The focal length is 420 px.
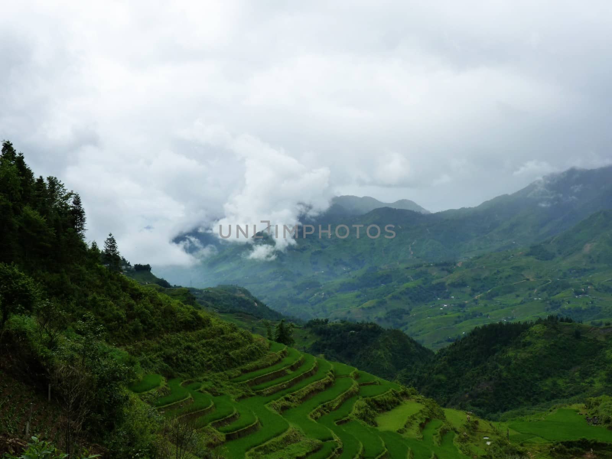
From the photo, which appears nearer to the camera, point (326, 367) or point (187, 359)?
point (187, 359)

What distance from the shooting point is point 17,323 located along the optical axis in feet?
75.9

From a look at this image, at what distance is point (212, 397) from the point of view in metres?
35.8

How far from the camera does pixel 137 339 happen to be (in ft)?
127

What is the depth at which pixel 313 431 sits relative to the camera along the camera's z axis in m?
35.5

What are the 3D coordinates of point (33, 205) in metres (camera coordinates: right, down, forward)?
(-26.60, -2.37, 41.16)

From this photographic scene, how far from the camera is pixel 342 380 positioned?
53.9 m

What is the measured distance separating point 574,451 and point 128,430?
62226mm

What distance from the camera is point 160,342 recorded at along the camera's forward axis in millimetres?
39969

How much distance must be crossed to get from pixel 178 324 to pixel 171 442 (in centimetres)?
2387

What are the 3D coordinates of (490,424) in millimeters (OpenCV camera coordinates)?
(28354, 29944, 65000)

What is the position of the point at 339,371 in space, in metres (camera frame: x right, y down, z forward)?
(4.77, 20.00, 59.44)

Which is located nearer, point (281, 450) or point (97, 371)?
point (97, 371)

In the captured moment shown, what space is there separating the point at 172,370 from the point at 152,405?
9896 mm

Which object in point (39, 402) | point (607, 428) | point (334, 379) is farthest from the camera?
point (607, 428)

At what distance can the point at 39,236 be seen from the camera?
1428 inches

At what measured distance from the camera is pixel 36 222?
3578 centimetres

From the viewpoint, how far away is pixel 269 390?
4228cm

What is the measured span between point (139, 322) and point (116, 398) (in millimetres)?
19376

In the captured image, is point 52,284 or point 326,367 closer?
point 52,284

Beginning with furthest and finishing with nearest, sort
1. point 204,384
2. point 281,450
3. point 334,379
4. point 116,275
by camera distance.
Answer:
point 334,379
point 116,275
point 204,384
point 281,450

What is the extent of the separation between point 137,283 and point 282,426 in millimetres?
24369

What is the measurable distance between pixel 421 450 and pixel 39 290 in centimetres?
3463
